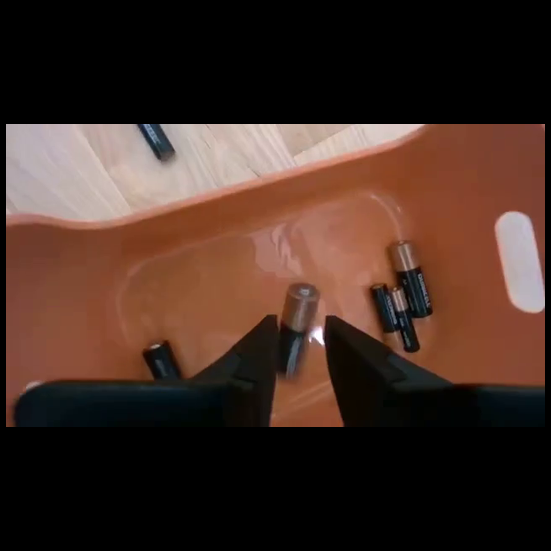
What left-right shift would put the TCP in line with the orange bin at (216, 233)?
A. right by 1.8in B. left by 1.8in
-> B
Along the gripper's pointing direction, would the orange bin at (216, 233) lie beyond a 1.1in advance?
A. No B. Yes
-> B
